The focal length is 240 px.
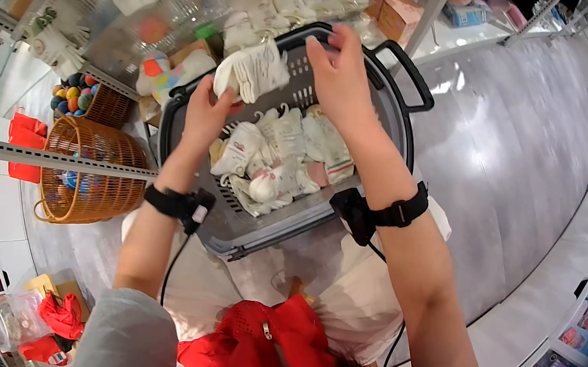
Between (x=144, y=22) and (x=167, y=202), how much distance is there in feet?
1.834

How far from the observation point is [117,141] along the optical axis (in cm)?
55.4

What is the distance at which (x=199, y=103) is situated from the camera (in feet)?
0.945

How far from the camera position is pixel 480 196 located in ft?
2.347

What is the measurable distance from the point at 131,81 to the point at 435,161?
111.4cm

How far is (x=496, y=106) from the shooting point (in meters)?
0.735

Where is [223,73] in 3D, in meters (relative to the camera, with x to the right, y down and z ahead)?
(-0.094, -0.148, 0.287)

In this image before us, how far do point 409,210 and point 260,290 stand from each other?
2.453 feet

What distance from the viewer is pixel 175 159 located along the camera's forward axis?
28.0 centimetres

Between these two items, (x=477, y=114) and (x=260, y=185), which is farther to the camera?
(x=477, y=114)

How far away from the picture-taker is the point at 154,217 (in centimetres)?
26.5

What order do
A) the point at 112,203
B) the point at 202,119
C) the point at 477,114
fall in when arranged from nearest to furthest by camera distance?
the point at 202,119, the point at 112,203, the point at 477,114

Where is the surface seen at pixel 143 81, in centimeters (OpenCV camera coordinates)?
(-42.0, -28.3, 52.3)

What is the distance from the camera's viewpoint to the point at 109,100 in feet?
1.943

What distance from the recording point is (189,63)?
50.6 cm

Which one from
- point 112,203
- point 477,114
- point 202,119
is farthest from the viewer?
point 477,114

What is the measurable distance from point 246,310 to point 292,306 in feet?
0.243

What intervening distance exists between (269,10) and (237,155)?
41.7 centimetres

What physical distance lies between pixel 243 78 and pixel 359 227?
24.2cm

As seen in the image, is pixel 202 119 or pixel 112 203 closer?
pixel 202 119

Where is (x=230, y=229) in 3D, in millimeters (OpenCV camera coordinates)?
(-141, 104, 513)

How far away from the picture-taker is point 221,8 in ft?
2.047
